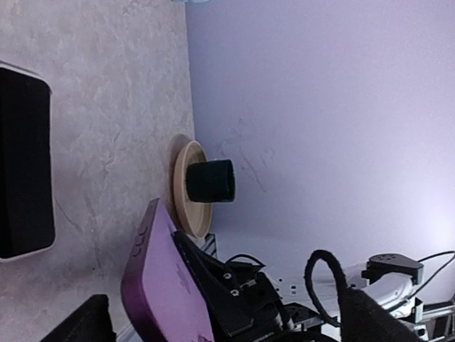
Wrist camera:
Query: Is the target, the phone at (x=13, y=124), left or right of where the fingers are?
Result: left
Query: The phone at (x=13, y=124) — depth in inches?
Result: 8.2
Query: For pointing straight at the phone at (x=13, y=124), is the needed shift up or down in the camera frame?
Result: up
